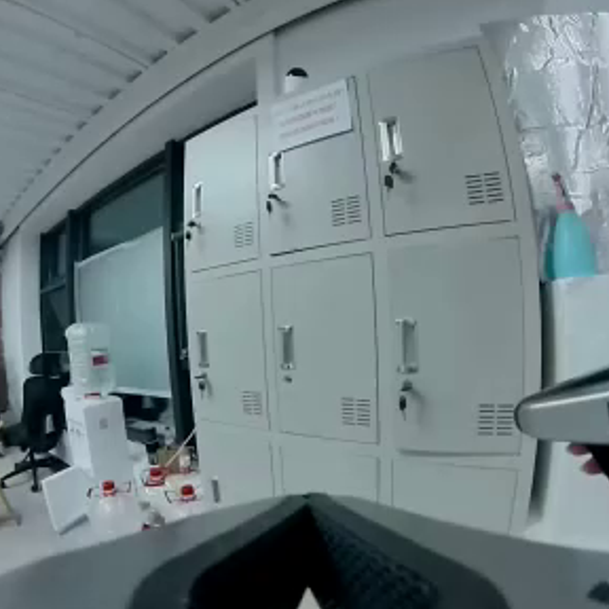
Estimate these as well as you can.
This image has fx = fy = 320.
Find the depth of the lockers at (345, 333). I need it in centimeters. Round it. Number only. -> 70
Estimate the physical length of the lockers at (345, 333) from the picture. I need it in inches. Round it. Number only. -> 16
